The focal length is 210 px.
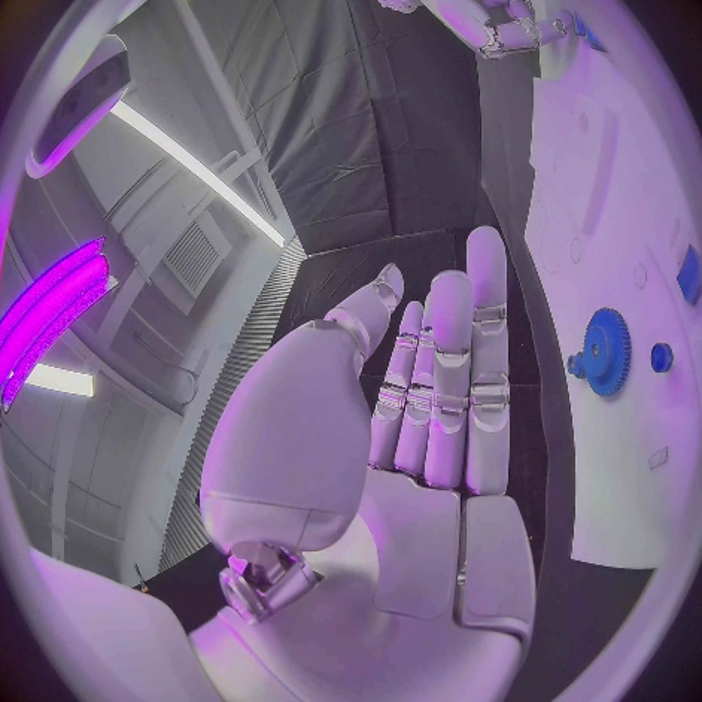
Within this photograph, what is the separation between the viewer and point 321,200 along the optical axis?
1238 millimetres

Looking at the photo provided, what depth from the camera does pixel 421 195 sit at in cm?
104.1

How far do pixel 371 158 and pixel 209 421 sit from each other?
173.3 centimetres

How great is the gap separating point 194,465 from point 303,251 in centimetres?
161.4

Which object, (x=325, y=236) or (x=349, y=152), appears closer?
(x=349, y=152)

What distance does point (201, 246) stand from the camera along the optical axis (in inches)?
62.56

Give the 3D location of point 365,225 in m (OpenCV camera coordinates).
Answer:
(0.100, -0.686, 1.290)

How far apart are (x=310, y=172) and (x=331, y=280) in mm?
600

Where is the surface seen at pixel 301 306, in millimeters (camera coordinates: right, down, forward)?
(-329, -240, 1325)

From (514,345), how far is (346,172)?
117.8 cm

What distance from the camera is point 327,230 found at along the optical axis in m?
1.40

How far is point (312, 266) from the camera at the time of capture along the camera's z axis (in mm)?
1516

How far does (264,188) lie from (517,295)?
8.695 ft

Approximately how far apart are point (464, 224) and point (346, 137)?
0.81 m

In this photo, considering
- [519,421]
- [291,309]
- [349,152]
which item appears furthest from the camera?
[291,309]

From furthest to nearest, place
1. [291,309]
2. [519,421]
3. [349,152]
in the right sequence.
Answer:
[291,309] → [349,152] → [519,421]

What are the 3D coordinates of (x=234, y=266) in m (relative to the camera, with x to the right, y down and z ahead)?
(-1.293, -0.757, 1.979)

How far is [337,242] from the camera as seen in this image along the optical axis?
144.9 centimetres

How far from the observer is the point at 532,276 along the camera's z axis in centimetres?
25.2

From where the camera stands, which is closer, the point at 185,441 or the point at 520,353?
the point at 520,353

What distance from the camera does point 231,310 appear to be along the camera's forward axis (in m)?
1.73

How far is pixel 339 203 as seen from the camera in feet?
4.01

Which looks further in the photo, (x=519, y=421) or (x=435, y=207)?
(x=435, y=207)
